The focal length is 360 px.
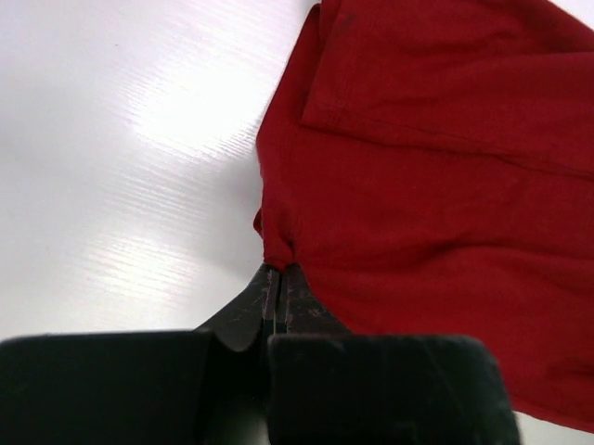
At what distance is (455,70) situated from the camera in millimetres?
249

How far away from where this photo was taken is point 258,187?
251 millimetres

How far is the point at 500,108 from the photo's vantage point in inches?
10.26

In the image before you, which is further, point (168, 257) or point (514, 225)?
point (514, 225)

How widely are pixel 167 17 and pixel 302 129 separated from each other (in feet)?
0.35

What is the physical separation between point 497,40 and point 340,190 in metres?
0.16

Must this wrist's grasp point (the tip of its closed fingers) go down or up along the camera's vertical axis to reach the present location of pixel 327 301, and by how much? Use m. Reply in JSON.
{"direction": "down", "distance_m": 0.035}

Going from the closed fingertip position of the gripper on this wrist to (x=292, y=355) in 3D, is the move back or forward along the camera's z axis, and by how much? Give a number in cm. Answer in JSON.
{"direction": "back", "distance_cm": 11.6}

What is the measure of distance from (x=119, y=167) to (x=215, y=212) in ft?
0.22

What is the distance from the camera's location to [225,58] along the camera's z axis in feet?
0.77

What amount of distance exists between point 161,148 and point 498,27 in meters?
0.25

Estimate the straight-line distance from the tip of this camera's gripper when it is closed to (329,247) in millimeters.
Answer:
94

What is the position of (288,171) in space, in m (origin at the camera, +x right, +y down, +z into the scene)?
(-0.007, -0.037, 0.235)

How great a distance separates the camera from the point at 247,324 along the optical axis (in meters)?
0.08

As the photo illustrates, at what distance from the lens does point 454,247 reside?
0.27 metres

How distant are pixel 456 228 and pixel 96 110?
0.841ft

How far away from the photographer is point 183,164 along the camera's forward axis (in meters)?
0.24

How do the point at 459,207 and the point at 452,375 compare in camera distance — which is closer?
the point at 452,375

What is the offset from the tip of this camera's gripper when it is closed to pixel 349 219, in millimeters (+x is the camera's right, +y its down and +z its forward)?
(39, -22, 95)

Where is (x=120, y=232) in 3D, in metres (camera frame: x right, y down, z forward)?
(-0.119, 0.003, 0.240)

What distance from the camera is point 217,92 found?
0.24 metres

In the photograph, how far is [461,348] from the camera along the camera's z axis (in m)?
0.03

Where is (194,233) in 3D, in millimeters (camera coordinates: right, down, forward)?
(-72, 4, 249)

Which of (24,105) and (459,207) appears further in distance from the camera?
(459,207)

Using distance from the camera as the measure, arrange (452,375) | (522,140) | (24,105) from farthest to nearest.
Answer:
(522,140)
(24,105)
(452,375)

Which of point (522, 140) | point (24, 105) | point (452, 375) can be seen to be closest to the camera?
point (452, 375)

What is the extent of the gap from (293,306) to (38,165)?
0.714ft
